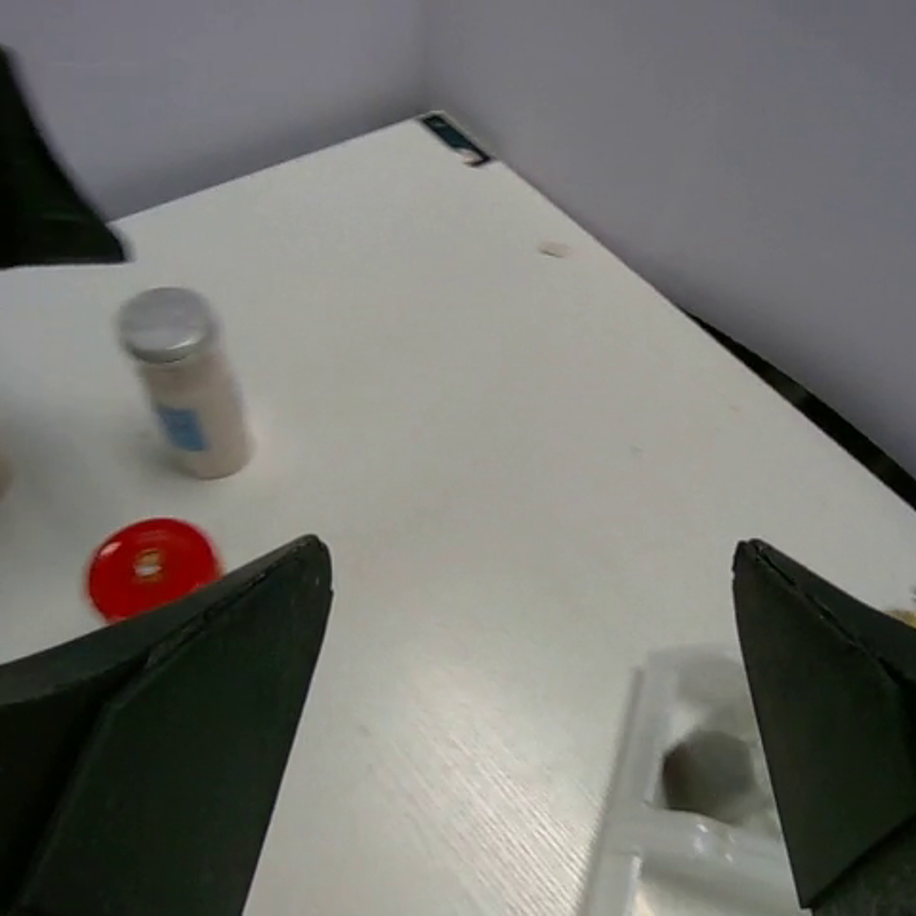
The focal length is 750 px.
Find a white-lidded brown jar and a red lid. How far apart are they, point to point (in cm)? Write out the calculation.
White-lidded brown jar: at (166, 325), depth ~ 47.7 cm
Red lid: at (153, 562), depth ~ 40.3 cm
Difference across the image ~ 14.7 cm
Depth difference = 47.7 - 40.3 = 7.4 cm
Straight-line distance = sqrt(difference across the image**2 + depth difference**2) = sqrt(14.7**2 + 7.4**2) = 16.5 cm
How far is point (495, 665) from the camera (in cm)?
54.0
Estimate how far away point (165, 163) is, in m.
0.754
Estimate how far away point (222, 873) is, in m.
0.102
